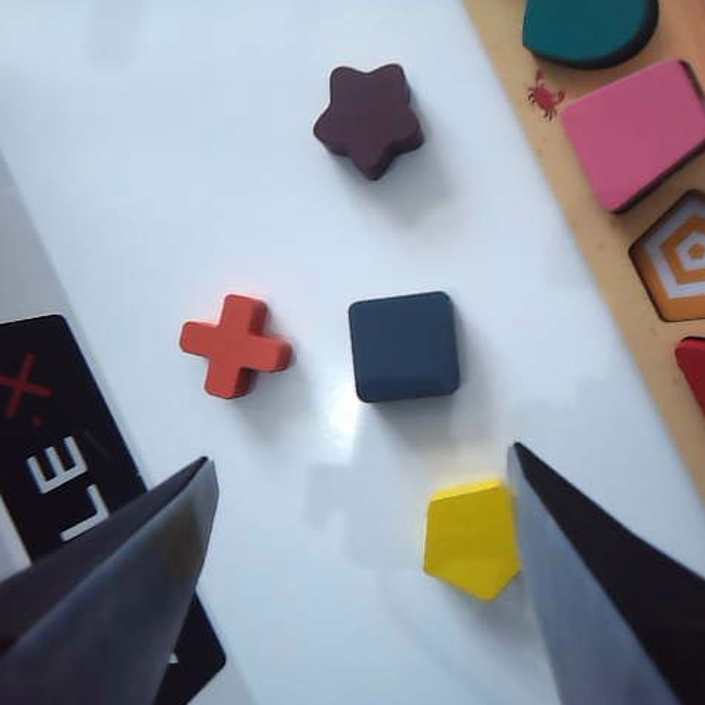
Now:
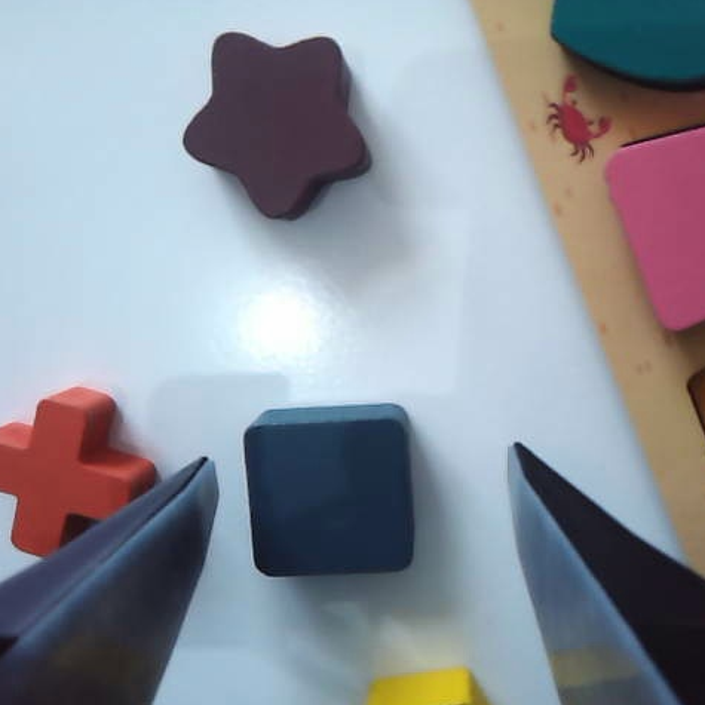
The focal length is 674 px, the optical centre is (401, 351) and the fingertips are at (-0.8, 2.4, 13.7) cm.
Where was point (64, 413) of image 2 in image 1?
[241, 301]
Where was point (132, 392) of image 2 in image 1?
[277, 298]
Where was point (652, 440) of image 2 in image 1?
[611, 296]
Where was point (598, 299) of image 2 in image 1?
[569, 205]
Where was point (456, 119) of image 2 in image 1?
[474, 106]
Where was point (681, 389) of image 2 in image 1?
[625, 257]
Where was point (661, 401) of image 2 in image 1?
[614, 268]
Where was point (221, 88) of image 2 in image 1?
[335, 99]
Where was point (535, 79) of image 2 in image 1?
[518, 74]
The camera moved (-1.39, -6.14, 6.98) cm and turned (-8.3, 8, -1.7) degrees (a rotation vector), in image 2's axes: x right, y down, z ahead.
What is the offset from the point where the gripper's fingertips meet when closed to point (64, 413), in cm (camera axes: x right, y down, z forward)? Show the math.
Same point in image 1: (241, 301)
Lens distortion: small
Without the rotation = (241, 301) rotated by (8.3, -8, 1.7) degrees = (136, 190)
Parallax in y = 190 − 413 = -223 px
Pixels from centre = 190 − 351 = -161 px
Depth = (focal length × move down − pixels from centre × move ahead) ÷ parallax = (674 × (-6.14) − (-161) × 6.98) ÷ (-223) = (-4138.36 − (-1123.78)) ÷ (-223) = -3014.58 ÷ (-223) = 13.5 cm
Right of the camera = (x − centre x) × depth ÷ focal length = (64 − 401) × 13.5 ÷ 674 = -6.8 cm
Down from the camera = (y − centre y) × depth ÷ focal length = (413 − 351) × 13.5 ÷ 674 = 1.2 cm
From the fingertips = (right, down, depth) − fingertips = (-6.8, 1.2, 13.5) − (-0.8, 2.4, 13.7) = (-6.0, -1.2, -0.2) cm
Between the fingers? no
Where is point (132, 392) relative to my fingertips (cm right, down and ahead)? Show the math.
Same point in image 1: (277, 298)
Lens distortion: small
Without the rotation = (277, 298) rotated by (8.3, -8, 1.7) degrees = (175, 189)
Parallax in y = 189 − 392 = -203 px
Pixels from centre = 189 − 351 = -162 px
Depth = (focal length × move down − pixels from centre × move ahead) ÷ parallax = (674 × (-6.14) − (-162) × 6.98) ÷ (-203) = (-4138.36 − (-1130.76)) ÷ (-203) = -3007.6 ÷ (-203) = 14.8 cm
Right of the camera = (x − centre x) × depth ÷ focal length = (132 − 401) × 14.8 ÷ 674 = -5.9 cm
Down from the camera = (y − centre y) × depth ÷ focal length = (392 − 351) × 14.8 ÷ 674 = 0.9 cm
From the fingertips = (right, down, depth) − fingertips = (-5.9, 0.9, 14.8) − (-0.8, 2.4, 13.7) = (-5.1, -1.5, 1.1) cm
Between the fingers? no
